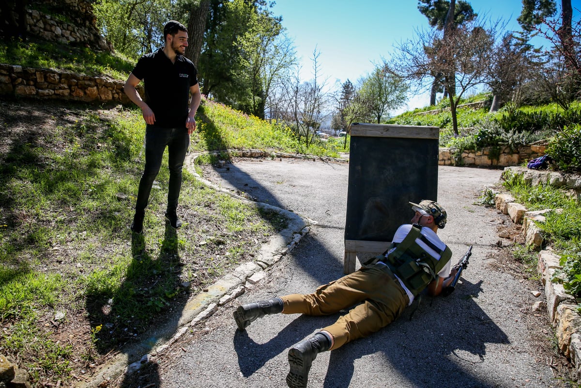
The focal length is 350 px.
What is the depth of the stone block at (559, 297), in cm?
275.8
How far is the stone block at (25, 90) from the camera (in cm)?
610.2
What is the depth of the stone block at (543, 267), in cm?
329.5
